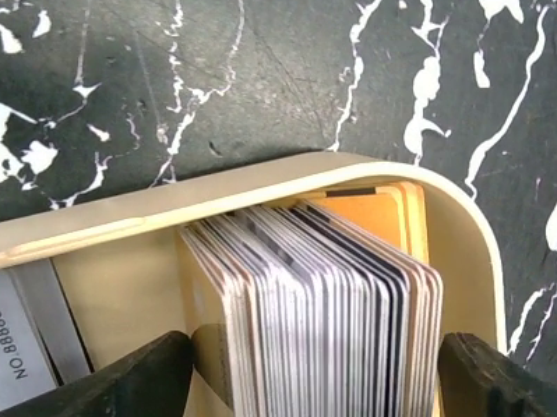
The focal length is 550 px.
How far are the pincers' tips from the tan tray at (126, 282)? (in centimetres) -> 5.4 cm
